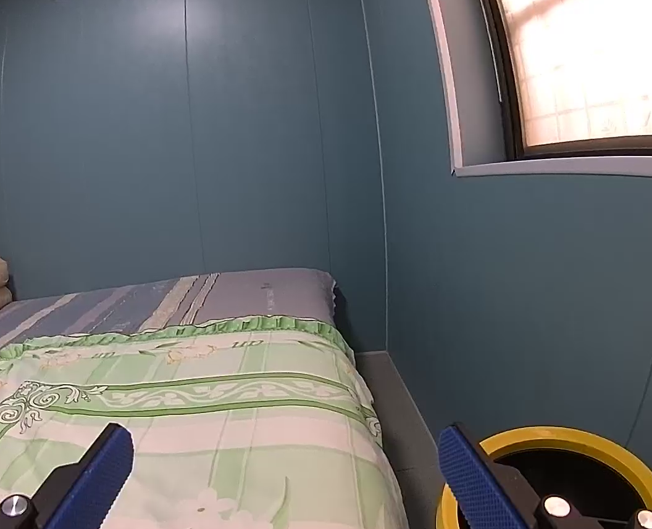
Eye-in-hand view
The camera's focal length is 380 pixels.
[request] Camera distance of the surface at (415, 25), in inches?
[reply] 40.4 in
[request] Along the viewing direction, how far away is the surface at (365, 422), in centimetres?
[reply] 54.5 cm
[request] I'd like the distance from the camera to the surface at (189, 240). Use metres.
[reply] 1.728 m
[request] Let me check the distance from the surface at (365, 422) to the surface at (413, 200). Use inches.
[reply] 37.6 in
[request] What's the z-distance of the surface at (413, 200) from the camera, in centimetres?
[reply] 133.3 cm
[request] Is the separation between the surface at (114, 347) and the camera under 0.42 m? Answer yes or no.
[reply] no
